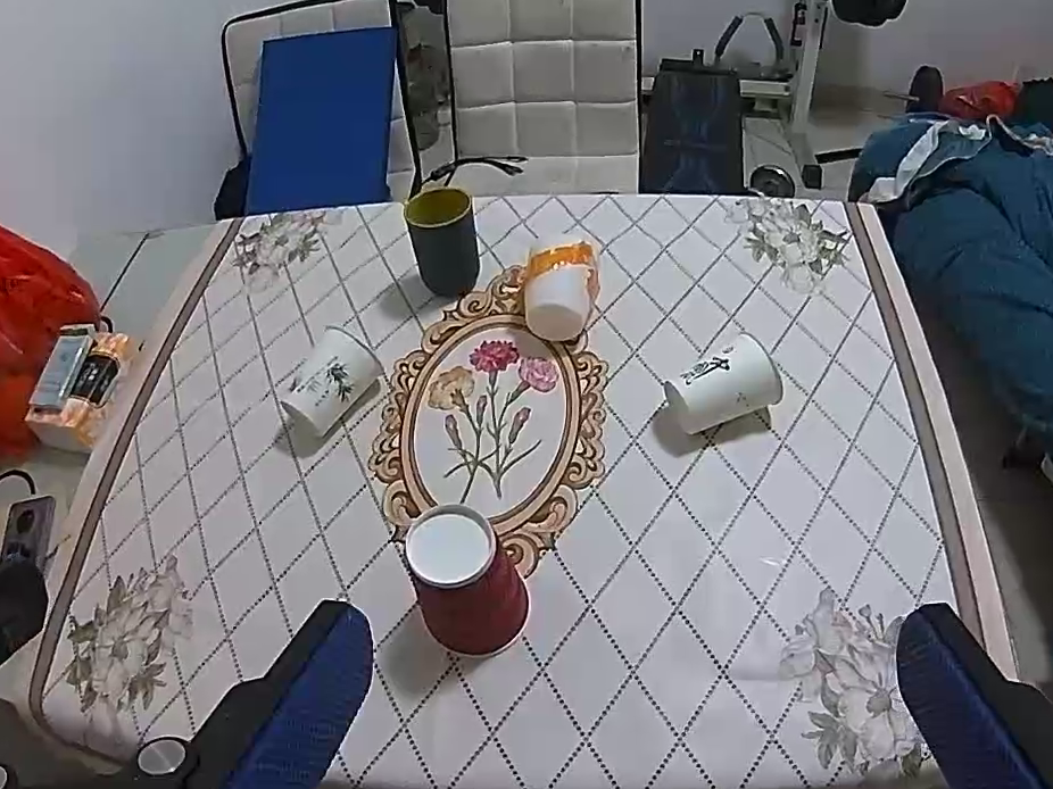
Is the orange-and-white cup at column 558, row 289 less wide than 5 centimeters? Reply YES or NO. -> NO
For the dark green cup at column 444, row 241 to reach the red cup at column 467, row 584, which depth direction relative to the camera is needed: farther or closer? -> closer
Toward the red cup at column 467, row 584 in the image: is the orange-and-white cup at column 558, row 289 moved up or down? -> down
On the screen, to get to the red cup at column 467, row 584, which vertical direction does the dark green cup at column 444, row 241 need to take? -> down
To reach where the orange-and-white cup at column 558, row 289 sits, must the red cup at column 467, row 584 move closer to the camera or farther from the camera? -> farther
